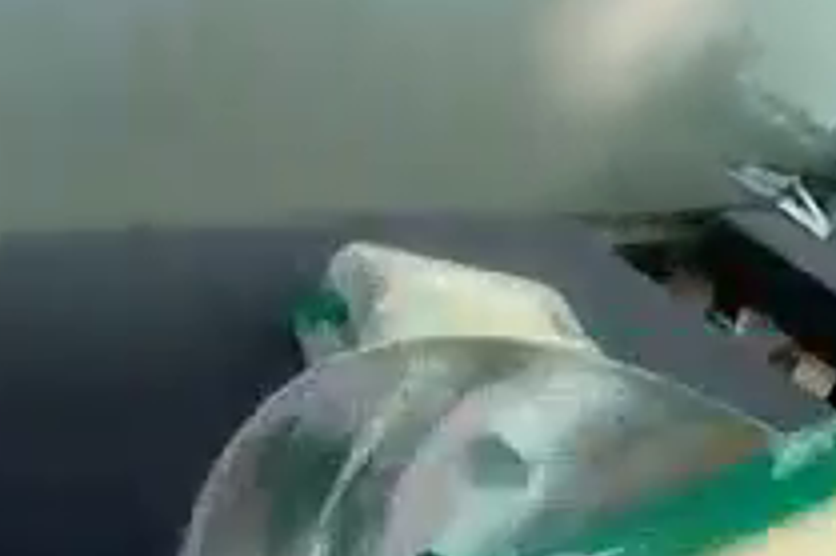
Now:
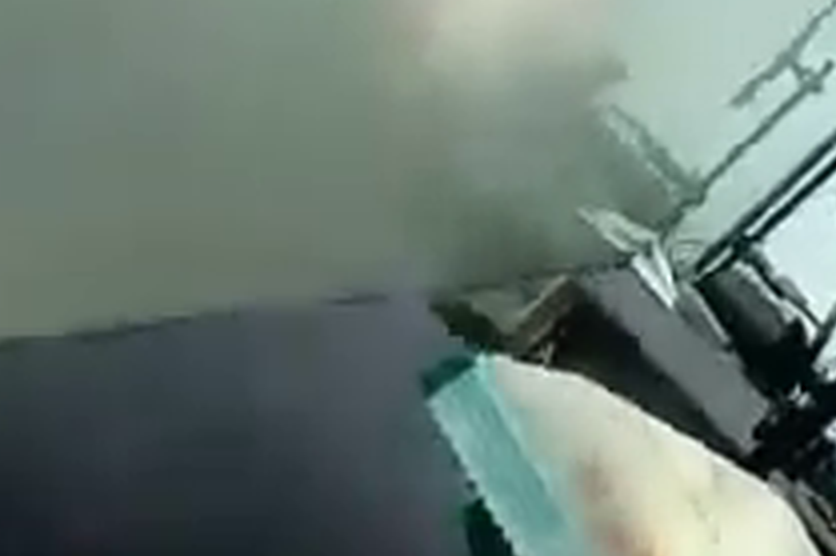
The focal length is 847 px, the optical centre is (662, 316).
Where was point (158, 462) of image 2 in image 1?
hidden
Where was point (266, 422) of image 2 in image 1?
hidden
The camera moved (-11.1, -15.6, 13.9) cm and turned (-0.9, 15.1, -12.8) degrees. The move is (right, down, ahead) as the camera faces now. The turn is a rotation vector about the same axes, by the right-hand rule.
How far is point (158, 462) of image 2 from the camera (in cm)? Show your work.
In image 1: hidden, so can't triangulate
Depth by eye ≈ 31.5 cm
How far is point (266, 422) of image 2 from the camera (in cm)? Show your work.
In image 1: hidden, so can't triangulate
Depth by eye ≈ 40.3 cm
